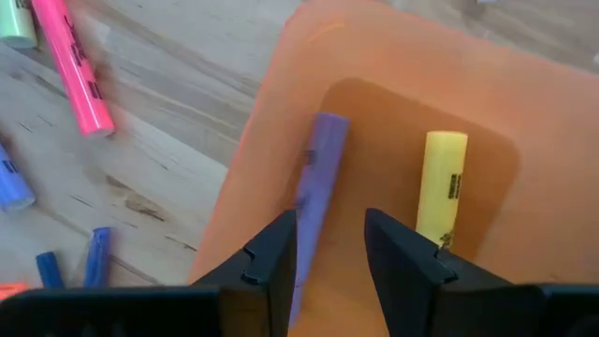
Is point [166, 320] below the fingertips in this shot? Yes.
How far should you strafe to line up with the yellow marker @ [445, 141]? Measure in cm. Just about 5.4 centimetres right.
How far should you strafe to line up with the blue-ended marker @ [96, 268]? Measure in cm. Just about 14.9 centimetres left.
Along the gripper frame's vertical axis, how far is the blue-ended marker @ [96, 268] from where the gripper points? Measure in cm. You'd move 7.6 centimetres down.
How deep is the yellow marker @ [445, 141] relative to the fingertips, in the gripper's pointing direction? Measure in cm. About 3.9 centimetres along the axis.
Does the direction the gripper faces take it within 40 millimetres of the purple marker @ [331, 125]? yes
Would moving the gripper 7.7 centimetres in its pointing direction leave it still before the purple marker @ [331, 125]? no
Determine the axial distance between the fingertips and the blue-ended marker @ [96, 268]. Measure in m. 0.065 metres in the pointing direction.
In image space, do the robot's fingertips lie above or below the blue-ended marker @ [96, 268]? The robot's fingertips appear above the blue-ended marker @ [96, 268] in the picture.
